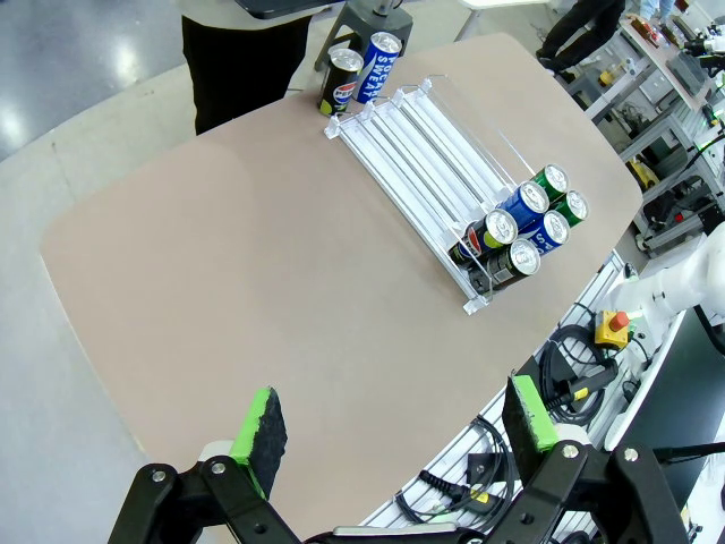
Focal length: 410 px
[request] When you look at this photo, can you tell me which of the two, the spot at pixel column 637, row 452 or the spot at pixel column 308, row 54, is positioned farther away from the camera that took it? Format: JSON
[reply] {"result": "spot at pixel column 308, row 54"}
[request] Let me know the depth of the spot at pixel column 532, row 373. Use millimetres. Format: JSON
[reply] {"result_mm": 781}
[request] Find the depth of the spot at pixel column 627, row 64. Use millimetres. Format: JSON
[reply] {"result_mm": 1624}
